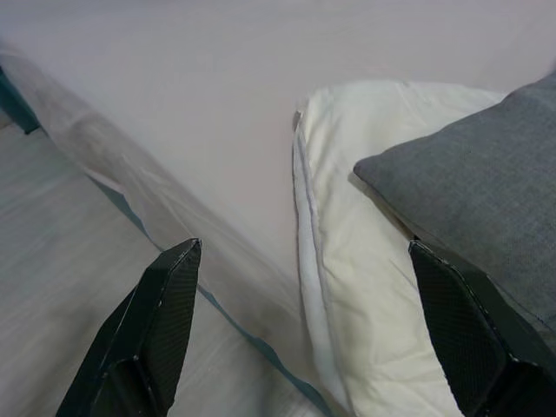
distance camera to the pillow at [347, 261]: 26.8cm
nearer the camera, the surface at [123, 342] or the surface at [413, 131]: The surface at [123, 342]
the surface at [513, 284] observed depth: 21.2cm
the surface at [80, 245] observed depth: 84.9cm
viewer distance to the surface at [388, 221]: 26.7cm
distance camera to the surface at [179, 203]: 38.0cm
